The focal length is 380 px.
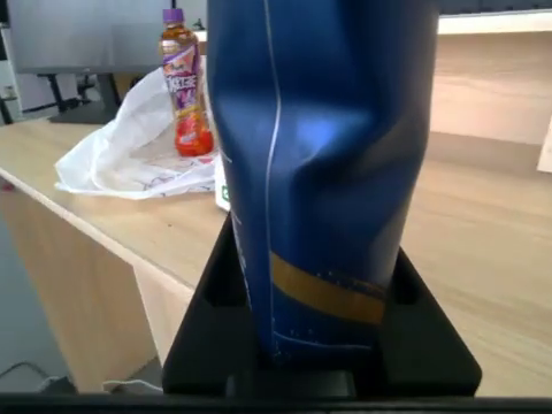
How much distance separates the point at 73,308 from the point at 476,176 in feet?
3.863

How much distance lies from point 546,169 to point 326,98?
0.514 m

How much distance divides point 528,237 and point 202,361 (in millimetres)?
369

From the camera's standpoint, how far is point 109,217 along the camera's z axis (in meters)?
0.459

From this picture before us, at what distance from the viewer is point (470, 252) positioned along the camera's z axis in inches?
13.20

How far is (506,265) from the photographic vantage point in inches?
12.41

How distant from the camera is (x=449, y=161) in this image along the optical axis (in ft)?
1.667

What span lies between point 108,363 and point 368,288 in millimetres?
1488

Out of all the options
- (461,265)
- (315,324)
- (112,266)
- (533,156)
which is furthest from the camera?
(112,266)

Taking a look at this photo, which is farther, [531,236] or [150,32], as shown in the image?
[150,32]

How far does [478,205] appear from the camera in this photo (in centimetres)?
40.2

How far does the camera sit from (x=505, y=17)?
431 millimetres

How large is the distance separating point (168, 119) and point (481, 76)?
51.8 cm

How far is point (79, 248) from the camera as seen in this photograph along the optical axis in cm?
112.4

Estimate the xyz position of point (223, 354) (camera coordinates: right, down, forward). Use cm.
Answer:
(-1.0, 2.7, 6.8)

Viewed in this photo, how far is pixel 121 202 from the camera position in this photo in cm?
49.2

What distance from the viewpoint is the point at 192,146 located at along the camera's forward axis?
2.031 feet

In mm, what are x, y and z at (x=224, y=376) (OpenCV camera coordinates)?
(-9, 30, 65)

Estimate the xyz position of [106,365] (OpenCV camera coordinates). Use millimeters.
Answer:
(-598, 558, 1302)

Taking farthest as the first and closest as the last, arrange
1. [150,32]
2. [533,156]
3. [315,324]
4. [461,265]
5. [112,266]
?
[112,266]
[150,32]
[533,156]
[461,265]
[315,324]

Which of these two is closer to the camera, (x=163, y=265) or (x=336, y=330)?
(x=336, y=330)

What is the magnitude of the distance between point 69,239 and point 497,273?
43.97 inches

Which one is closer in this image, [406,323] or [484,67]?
[406,323]
